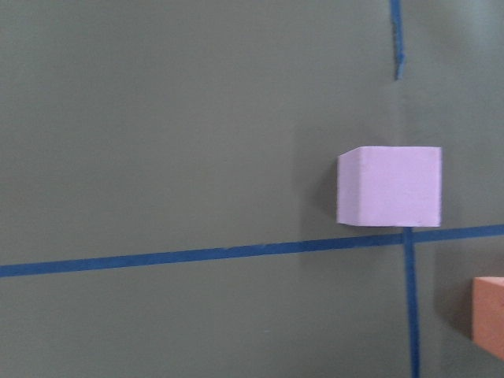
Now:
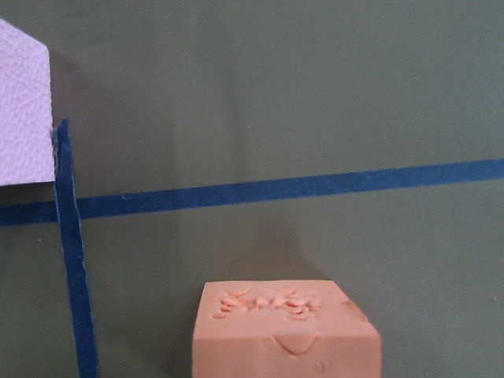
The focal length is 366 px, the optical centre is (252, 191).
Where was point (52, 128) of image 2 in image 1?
hidden
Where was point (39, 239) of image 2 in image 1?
[394, 252]
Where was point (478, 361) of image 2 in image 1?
out of view
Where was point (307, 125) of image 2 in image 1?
out of view
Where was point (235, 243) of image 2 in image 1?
[489, 256]
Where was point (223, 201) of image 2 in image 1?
[483, 234]
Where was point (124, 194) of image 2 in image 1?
[435, 230]
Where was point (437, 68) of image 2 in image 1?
out of view
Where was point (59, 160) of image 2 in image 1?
hidden
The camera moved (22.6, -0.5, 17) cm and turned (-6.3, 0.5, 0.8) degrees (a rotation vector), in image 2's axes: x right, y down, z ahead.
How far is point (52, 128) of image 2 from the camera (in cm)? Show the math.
In image 1: hidden, so can't triangulate
Depth ≈ 16.6 cm
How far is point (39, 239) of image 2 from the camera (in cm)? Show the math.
In image 1: (394, 252)
Lens distortion: small
Without the rotation = (394, 252) rotated by (6.3, -0.5, -0.8) degrees = (389, 209)
Shift in x = 389 - 39 = 350 px
Pixels from centre = 389 - 252 = 137 px
Depth = (focal length * move right - pixels from centre * move ahead) / shift = (366 * 22.6 - 137 * 17) / 350 = (8271.6 - 2329) / 350 = 5942.6 / 350 = 17.0 cm
